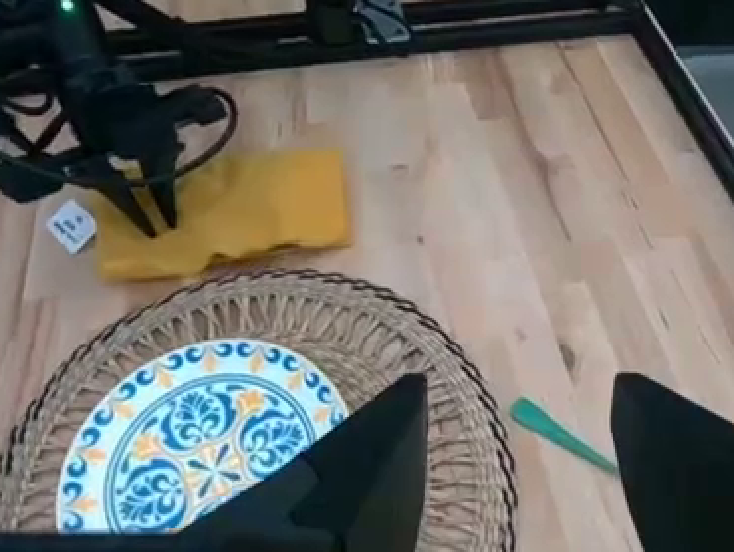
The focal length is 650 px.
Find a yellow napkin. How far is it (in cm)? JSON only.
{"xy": [262, 201], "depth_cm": 59.9}
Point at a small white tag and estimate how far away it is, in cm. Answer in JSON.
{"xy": [72, 225], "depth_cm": 59.1}
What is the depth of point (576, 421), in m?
0.513
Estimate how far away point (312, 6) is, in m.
0.702
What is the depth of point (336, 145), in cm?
66.7
